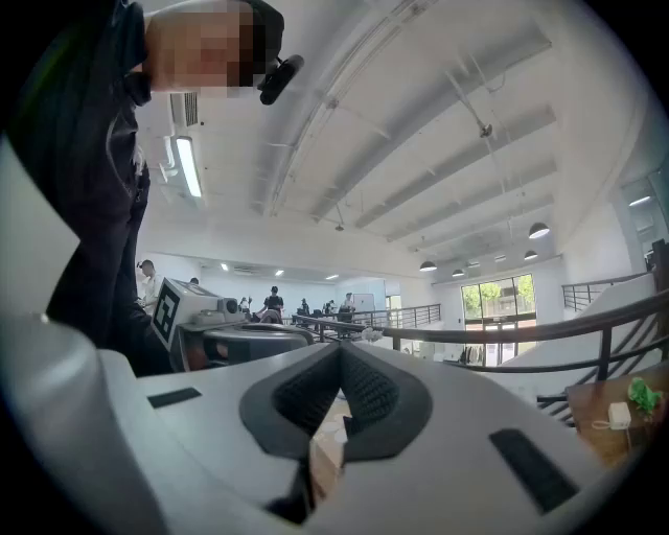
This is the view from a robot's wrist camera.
sensor-to-surface at column 460, row 289 distance	6.2 m.
the surface at column 293, row 209 depth estimate	3.8 m.
Euclidean the surface at column 460, row 289–the surface at column 407, row 139	7.1 m.
range to the surface at column 336, row 213	4.2 m.
distance to the surface at column 409, row 276 minus distance to the surface at column 407, row 139	4.1 m.
the surface at column 431, row 170 distance to camera	2.7 m.
the surface at column 372, row 129 distance from viewpoint	1.9 m.
the surface at column 336, row 213 → the surface at column 293, row 209 length	1.2 m.
